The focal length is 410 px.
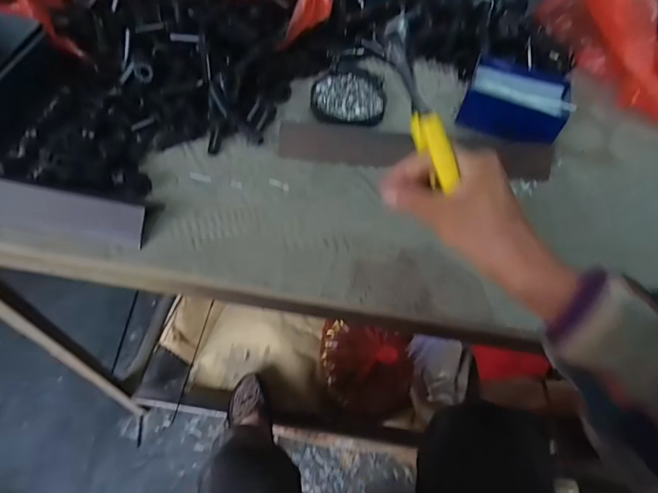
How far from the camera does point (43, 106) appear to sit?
0.43 m

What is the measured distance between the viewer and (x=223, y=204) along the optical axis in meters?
0.38

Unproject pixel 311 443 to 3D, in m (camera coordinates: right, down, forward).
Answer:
(-0.042, 0.480, 1.003)

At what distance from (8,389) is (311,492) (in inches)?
31.60

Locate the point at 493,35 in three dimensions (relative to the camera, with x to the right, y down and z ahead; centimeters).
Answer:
(22.3, -28.6, 55.9)

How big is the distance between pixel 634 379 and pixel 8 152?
520 mm

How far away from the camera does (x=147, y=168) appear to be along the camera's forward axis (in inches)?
15.60

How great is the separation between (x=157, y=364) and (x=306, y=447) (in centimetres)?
45.3

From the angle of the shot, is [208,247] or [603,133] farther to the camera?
[603,133]

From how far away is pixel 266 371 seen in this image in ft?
3.24

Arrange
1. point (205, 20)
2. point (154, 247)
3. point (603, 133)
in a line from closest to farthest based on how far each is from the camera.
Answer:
point (154, 247) < point (205, 20) < point (603, 133)

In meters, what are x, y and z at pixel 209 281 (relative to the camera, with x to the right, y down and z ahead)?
(-0.096, 0.028, 0.332)

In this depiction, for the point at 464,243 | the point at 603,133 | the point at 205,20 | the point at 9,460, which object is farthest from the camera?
the point at 9,460

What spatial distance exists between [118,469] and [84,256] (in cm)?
85.0

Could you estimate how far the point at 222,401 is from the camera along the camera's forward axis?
96.9 centimetres

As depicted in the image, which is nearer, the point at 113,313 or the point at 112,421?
the point at 112,421

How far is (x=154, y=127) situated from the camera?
1.377ft

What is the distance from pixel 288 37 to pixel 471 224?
0.34m

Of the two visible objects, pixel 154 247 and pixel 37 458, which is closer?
pixel 154 247

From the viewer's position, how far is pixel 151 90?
1.386 feet

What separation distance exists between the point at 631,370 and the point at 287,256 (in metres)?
0.25

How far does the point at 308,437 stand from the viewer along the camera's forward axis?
0.98m

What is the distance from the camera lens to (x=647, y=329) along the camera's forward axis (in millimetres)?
235
